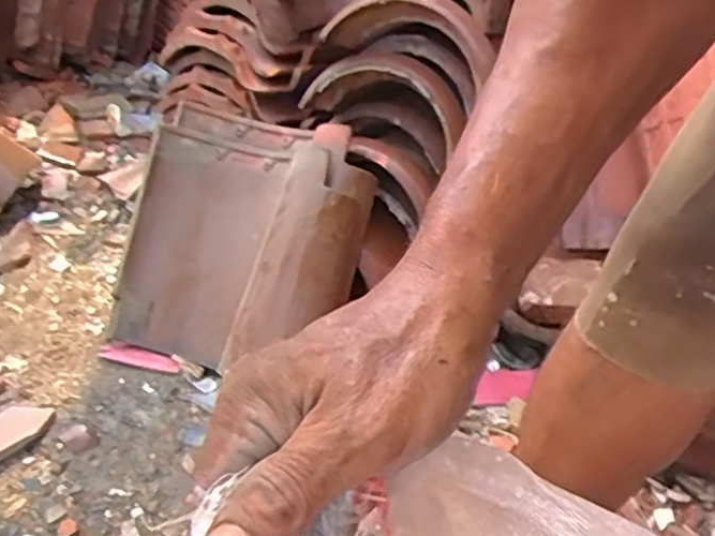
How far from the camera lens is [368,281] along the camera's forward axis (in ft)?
2.92

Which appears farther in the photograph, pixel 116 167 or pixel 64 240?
pixel 116 167

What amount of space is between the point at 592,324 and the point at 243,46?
2.221ft

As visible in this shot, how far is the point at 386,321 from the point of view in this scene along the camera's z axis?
238mm

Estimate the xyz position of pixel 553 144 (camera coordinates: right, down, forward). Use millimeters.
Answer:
(74, -47, 264)

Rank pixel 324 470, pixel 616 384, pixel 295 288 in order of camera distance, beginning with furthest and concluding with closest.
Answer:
pixel 295 288 → pixel 616 384 → pixel 324 470

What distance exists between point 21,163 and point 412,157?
74.4 centimetres

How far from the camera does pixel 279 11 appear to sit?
968 mm

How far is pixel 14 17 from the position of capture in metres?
1.22

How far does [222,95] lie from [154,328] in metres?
0.36

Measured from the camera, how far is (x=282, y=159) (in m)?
0.90

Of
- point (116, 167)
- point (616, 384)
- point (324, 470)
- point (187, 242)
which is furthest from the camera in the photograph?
point (116, 167)

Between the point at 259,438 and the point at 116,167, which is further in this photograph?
the point at 116,167

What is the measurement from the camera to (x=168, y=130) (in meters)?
0.91

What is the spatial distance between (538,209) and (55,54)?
134.2 cm

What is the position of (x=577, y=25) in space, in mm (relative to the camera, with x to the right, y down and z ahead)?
(83, -92, 265)

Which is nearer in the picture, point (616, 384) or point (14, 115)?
point (616, 384)

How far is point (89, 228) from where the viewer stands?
106.1cm

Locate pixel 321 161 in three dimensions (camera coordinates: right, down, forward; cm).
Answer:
(-4.3, -12.7, 82.4)

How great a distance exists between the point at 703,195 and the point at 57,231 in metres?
0.93

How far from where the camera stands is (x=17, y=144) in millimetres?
1181

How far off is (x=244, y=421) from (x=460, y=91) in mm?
680

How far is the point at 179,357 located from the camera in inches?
34.15
